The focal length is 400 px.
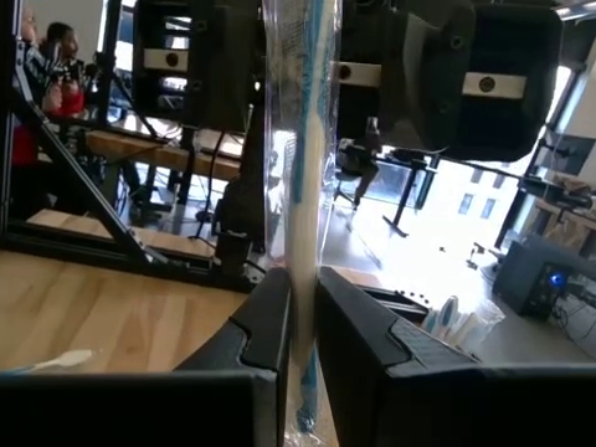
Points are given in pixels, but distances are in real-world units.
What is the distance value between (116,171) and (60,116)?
0.973 feet

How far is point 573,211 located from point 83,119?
3.60 m

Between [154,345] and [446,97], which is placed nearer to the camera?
[446,97]

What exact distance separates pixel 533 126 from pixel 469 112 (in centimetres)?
2.7

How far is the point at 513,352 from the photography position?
2.55 m

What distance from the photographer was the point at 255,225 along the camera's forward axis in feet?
2.03

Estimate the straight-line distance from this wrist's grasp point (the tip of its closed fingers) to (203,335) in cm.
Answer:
43.6

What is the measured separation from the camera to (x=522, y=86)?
0.18 m

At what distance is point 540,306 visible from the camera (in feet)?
10.29

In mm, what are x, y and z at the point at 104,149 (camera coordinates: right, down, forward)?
(-748, -286, 1508)

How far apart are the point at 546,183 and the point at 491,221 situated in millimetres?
674

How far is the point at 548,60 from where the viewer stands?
174mm

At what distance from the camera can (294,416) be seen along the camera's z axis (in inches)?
4.13

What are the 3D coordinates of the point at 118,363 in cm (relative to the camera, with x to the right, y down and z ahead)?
(-19.3, 15.0, 42.1)

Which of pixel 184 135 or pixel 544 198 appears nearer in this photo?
pixel 184 135

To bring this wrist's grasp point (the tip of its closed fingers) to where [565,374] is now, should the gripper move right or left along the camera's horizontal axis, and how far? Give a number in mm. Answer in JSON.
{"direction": "right", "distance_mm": 21}

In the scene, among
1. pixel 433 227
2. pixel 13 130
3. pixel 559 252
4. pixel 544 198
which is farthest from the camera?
pixel 433 227

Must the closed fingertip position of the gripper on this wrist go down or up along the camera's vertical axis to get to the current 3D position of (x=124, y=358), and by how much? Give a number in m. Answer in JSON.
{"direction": "down", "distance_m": 0.130}

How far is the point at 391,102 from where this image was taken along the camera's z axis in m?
0.18

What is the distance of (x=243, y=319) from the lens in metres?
0.07

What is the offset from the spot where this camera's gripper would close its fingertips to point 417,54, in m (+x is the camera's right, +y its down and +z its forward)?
(0.047, -0.088, 0.061)

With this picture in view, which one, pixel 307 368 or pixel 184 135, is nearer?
pixel 307 368

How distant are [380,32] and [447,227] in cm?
450.9

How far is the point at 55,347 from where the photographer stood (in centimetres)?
41.4

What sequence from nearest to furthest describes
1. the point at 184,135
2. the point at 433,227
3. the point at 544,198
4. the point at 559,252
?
1. the point at 184,135
2. the point at 559,252
3. the point at 544,198
4. the point at 433,227

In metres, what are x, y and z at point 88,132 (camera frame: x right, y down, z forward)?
(-0.808, -0.352, 1.498)

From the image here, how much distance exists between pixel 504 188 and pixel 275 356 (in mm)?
4588
